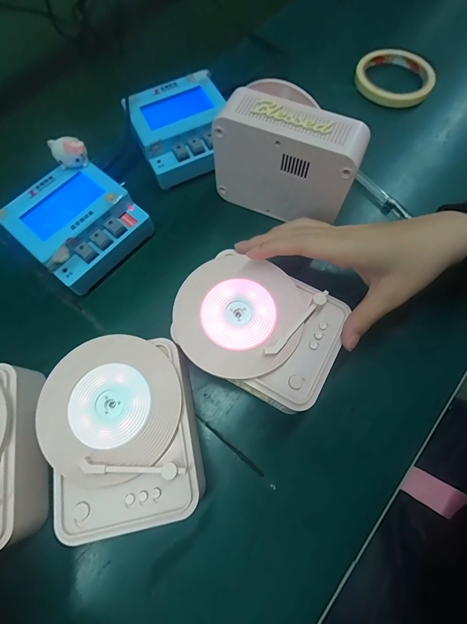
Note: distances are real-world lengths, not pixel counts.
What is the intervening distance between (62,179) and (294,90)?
22.5 cm

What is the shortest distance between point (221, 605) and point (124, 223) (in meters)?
0.32

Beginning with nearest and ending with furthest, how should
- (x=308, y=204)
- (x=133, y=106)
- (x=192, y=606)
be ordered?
(x=192, y=606)
(x=308, y=204)
(x=133, y=106)

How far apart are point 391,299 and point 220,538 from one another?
222mm

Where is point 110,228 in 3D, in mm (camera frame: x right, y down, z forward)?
(-117, -79, 290)

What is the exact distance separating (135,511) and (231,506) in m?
0.08

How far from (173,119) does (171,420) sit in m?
0.30

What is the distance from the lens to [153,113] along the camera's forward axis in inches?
12.87

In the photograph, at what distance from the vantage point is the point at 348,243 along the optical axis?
0.22 metres

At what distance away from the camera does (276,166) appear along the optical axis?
0.27m

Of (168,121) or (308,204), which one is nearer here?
(308,204)

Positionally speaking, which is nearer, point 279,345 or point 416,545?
point 279,345

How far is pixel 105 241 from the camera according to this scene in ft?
0.95

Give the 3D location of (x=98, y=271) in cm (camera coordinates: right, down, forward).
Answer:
(-12.8, -3.8, 29.2)

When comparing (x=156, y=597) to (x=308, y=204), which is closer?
(x=156, y=597)

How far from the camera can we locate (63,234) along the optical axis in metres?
0.27

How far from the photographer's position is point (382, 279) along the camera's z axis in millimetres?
226

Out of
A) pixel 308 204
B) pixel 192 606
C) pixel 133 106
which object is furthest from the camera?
pixel 133 106

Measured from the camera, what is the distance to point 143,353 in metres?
0.23

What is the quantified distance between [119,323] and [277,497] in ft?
0.67

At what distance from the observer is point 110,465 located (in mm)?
203

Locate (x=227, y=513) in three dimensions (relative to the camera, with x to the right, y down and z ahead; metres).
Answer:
(-0.005, 0.158, 0.240)

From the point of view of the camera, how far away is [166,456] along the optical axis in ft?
0.69
